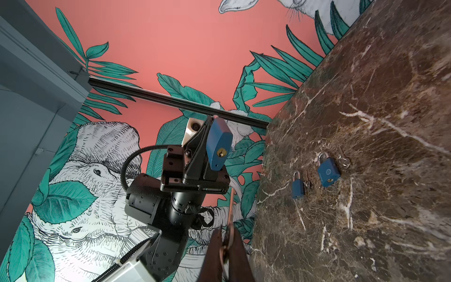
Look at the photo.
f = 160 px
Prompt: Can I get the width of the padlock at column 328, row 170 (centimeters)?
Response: To grasp the padlock at column 328, row 170, the gripper must open about 3.4 centimeters.

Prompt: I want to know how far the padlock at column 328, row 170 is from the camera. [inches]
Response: The distance between the lens and the padlock at column 328, row 170 is 11.0 inches.

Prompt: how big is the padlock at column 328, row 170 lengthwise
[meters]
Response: The longest side of the padlock at column 328, row 170 is approximately 0.063 meters.

